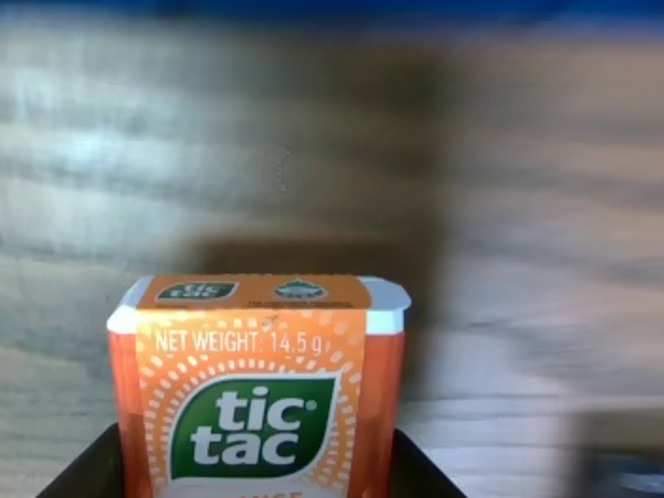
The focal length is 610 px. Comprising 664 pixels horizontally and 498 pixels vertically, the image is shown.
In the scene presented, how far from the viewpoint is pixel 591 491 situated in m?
0.130

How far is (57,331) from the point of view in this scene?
0.112 m

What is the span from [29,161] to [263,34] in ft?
0.156

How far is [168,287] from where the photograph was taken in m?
0.084

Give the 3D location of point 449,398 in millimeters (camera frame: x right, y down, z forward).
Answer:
(22, 29, 122)

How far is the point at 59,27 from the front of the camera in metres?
0.100

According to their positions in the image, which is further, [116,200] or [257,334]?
[116,200]

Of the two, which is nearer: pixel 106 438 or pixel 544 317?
pixel 106 438

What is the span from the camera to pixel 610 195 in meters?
0.116

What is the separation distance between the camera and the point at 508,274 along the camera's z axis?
118 mm

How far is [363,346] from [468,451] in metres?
0.059

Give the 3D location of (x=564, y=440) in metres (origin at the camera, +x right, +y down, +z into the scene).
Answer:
(0.045, 0.037, 0.127)

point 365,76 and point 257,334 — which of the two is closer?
point 257,334

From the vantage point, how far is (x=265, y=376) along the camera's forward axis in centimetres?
7.7

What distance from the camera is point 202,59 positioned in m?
0.103

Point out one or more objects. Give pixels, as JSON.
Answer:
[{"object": "white cap", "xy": [391, 295]}]

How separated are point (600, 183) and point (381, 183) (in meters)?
0.038
